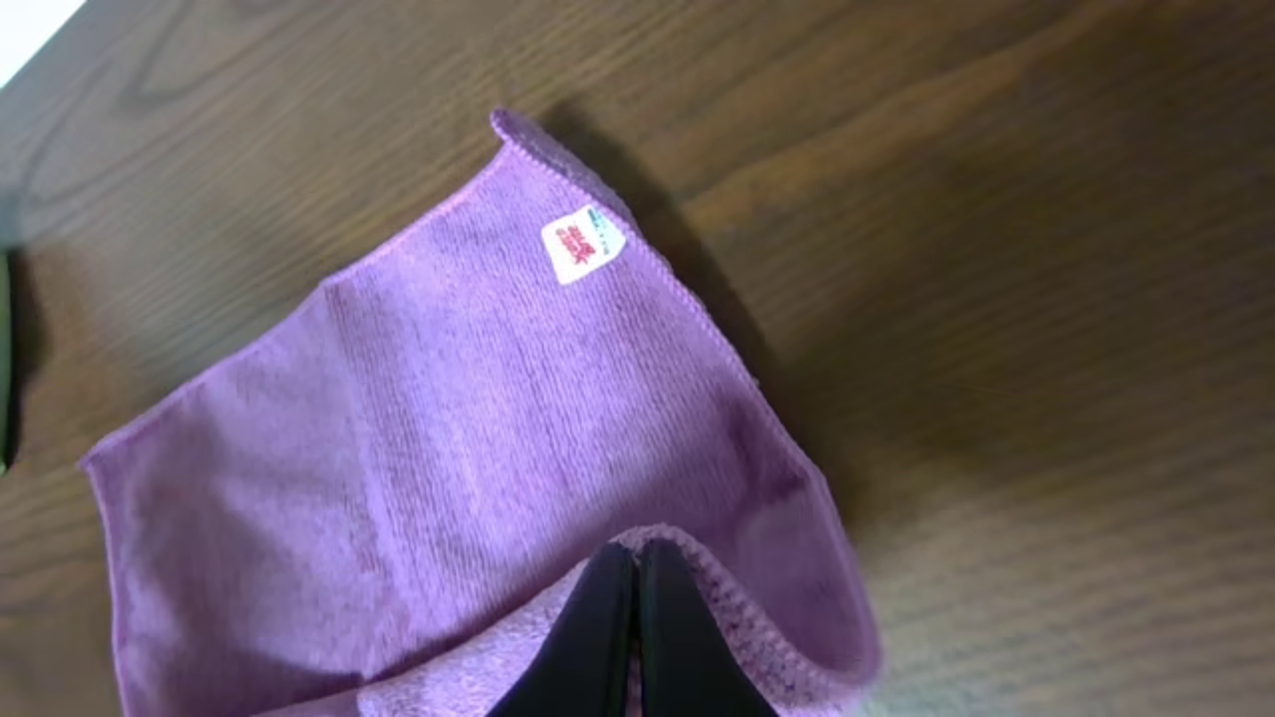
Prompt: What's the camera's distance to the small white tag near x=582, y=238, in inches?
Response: 8.2 inches

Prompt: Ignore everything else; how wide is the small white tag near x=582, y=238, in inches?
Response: 0.9 inches

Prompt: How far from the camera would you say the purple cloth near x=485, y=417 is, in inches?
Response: 8.5 inches

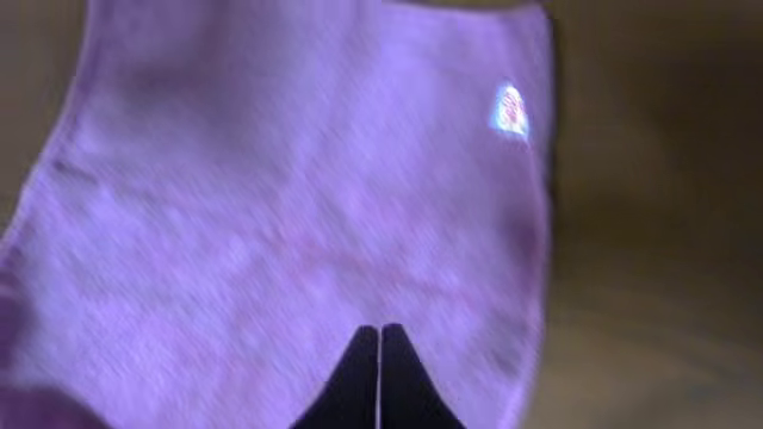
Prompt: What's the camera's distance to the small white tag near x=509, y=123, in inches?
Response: 7.6 inches

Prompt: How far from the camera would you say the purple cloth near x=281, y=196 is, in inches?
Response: 8.3 inches

